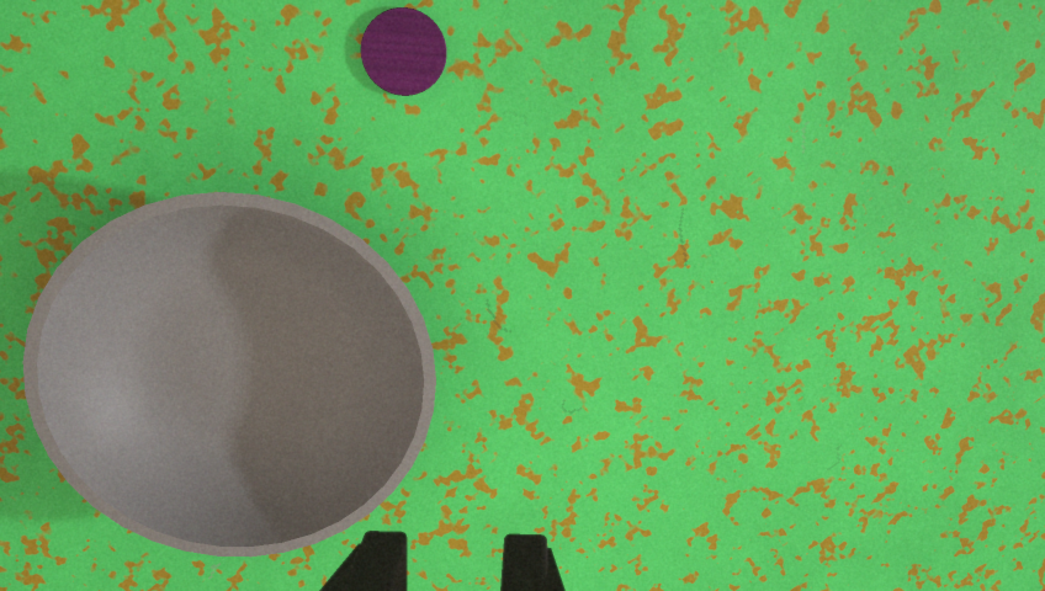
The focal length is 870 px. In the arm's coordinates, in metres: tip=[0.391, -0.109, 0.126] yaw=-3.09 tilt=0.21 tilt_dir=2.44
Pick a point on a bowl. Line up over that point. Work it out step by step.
Bowl: at (229, 374)
Spot straight below the gripper: (431, 351)
Offset right in the image: about -0.053 m
Offset up in the image: about -0.013 m
Image right, in the arm's axes = (cos(yaw), sin(yaw)) = (cos(-3.09), sin(-3.09)) = (-0.999, -0.052)
Image up, in the arm's axes = (-sin(yaw), cos(yaw)) = (0.052, -0.999)
Move = offset right * image right + offset up * image up = -0.053 * (-0.999, -0.052) + (-0.013) * (0.052, -0.999) = (0.052, 0.016) m
Target = tip + move = (0.391, -0.109) + (0.052, 0.016) = (0.443, -0.093) m
Length of the move = sqrt(0.052^2 + 0.016^2) = 0.054 m
Lined up before the move (within 0.02 m)? 0.054 >= 0.02, so no
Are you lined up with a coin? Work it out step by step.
Coin: at (403, 51)
Spot straight below the gripper: (431, 351)
Offset right in the image: about -0.004 m
Offset up in the image: about 0.069 m
Image right, in the arm's axes = (cos(yaw), sin(yaw)) = (cos(-3.09), sin(-3.09)) = (-0.999, -0.052)
Image up, in the arm's axes = (-sin(yaw), cos(yaw)) = (0.052, -0.999)
Move = offset right * image right + offset up * image up = -0.004 * (-0.999, -0.052) + 0.069 * (0.052, -0.999) = (0.008, -0.069) m
Target = tip + move = (0.391, -0.109) + (0.008, -0.069) = (0.399, -0.178) m
Length of the move = sqrt(0.008^2 + (-0.069)^2) = 0.069 m
Lined up (within 0.02 m)? 0.069 >= 0.02, so no
